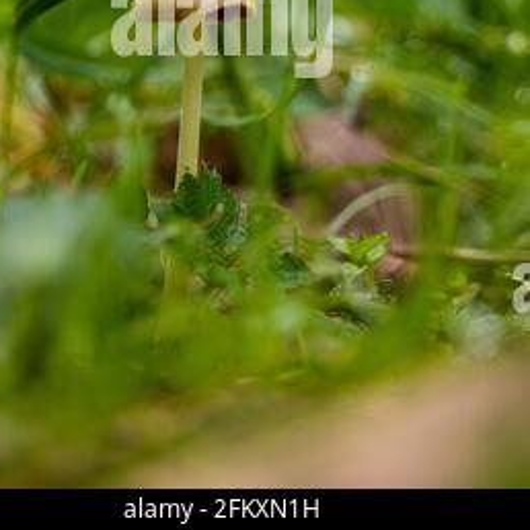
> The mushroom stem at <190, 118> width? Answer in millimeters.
4 millimeters
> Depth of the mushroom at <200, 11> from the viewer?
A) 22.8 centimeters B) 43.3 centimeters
B
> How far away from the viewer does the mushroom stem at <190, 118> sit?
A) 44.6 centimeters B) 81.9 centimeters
A
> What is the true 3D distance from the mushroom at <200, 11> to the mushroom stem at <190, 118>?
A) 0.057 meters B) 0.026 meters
B
